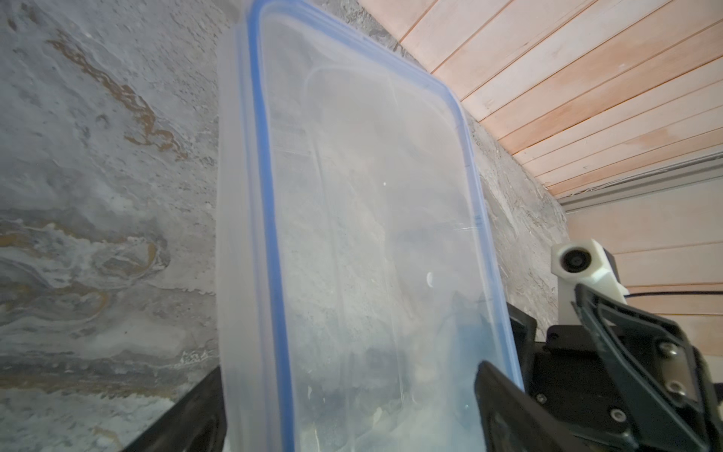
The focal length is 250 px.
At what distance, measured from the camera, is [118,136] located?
0.423 feet

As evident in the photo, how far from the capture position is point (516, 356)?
0.189 meters

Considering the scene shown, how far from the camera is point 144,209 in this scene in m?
0.129

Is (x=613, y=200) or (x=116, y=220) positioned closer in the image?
(x=116, y=220)

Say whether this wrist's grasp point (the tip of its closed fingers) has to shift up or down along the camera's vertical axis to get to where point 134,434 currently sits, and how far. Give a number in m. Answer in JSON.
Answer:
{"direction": "down", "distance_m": 0.034}

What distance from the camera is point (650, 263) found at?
0.542 meters

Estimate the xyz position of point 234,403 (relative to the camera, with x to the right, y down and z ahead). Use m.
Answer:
(-0.065, 0.086, 0.136)

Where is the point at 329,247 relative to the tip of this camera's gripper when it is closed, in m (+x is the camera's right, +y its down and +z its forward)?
(-0.019, -0.039, 0.096)

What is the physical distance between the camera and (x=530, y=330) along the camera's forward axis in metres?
0.193

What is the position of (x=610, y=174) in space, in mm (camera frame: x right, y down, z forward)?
(585, -121, 577)

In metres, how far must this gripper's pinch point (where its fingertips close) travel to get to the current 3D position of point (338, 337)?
0.090

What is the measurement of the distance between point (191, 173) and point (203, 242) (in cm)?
3.8

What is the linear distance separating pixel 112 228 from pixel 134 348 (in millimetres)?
54

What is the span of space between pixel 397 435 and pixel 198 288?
179 mm

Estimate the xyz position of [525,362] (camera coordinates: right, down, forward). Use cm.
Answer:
(12.4, 9.0, 18.4)

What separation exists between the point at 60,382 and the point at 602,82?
63.0cm

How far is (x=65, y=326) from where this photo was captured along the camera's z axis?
0.106 m

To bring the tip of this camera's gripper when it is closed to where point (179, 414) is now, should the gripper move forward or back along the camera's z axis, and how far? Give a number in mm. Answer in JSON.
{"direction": "back", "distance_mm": 28}

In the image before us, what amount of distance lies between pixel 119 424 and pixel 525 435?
157mm

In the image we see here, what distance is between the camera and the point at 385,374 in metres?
0.201

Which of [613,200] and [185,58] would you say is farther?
[613,200]

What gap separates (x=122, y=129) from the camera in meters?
0.130

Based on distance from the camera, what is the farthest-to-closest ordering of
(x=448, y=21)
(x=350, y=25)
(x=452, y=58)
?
(x=452, y=58)
(x=448, y=21)
(x=350, y=25)

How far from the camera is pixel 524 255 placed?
0.421 m

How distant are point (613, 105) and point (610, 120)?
3.7 centimetres

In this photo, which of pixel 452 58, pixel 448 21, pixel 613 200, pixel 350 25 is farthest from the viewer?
pixel 613 200

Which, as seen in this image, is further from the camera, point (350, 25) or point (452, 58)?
point (452, 58)
